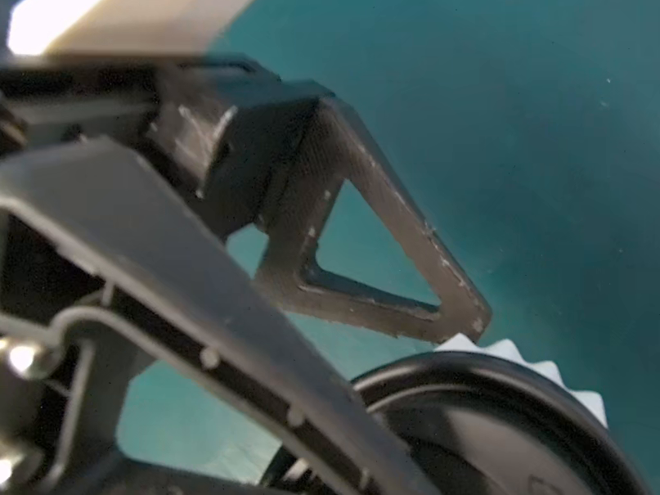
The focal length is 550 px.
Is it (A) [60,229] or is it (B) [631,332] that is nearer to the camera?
(A) [60,229]

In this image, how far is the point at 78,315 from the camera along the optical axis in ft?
0.281

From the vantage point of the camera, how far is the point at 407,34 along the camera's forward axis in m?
0.359

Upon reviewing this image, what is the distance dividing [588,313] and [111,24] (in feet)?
0.786

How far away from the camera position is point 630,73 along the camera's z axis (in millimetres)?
297

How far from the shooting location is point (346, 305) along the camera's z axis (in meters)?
0.174

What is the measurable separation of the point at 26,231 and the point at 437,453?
73 mm

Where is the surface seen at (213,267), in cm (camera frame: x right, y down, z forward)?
(-1.8, 0.3, 8.9)

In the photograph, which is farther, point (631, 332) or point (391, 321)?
point (631, 332)

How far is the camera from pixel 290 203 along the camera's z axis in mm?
173

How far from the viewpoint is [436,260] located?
15.7 centimetres

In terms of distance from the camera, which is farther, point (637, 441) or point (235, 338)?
point (637, 441)

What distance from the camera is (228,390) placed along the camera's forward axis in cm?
8.9

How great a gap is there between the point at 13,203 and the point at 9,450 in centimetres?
4.0

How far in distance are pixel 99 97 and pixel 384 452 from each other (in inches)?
3.27

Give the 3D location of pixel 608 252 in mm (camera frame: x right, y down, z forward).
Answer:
(145, 3, 270)

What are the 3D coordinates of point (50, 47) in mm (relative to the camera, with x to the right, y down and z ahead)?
(-50, -33, 110)

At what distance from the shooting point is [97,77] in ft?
0.378

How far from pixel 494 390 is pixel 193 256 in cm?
5.5

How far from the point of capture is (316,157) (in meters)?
0.165

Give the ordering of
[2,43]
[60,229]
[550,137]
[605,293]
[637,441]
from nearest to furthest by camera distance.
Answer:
[60,229] → [2,43] → [637,441] → [605,293] → [550,137]

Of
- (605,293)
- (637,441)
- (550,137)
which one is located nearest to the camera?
(637,441)

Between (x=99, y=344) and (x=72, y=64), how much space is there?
0.167 ft
